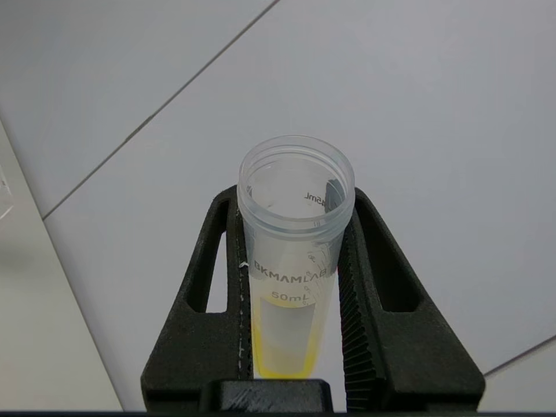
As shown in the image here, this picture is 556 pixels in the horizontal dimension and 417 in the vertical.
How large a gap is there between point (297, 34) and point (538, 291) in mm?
313

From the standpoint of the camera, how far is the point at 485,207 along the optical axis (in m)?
0.313

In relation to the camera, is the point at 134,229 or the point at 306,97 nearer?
the point at 306,97

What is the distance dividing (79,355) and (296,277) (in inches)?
13.51

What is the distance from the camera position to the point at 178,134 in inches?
16.54

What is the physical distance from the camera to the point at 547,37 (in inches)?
12.31

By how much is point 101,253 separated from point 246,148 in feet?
0.714

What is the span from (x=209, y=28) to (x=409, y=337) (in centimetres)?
41.3

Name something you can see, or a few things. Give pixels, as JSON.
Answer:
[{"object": "clear ribbed plastic test tube", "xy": [295, 244]}]

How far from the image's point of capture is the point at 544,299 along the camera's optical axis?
11.54 inches

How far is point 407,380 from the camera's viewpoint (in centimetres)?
9.3

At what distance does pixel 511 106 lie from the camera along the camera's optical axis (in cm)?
31.5

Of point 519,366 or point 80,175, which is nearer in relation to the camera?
point 519,366

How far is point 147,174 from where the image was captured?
0.428m

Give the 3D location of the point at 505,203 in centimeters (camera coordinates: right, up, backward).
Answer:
(18.0, 0.4, -30.9)

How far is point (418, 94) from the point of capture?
341 mm

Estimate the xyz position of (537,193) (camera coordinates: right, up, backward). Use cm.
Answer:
(20.1, 1.2, -30.3)

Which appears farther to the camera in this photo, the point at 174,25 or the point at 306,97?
the point at 174,25
